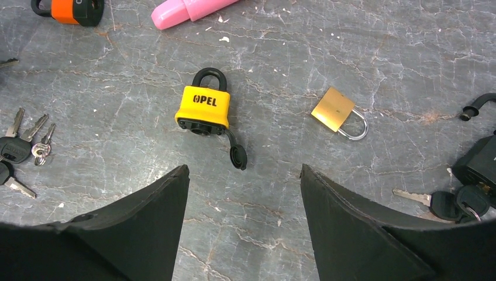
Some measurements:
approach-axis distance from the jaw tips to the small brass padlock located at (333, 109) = 9.9 centimeters
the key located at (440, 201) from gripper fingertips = 21.2 centimeters
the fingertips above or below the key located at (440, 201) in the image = above
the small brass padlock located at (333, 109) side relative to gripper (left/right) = right
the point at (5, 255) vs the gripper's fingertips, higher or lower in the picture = lower
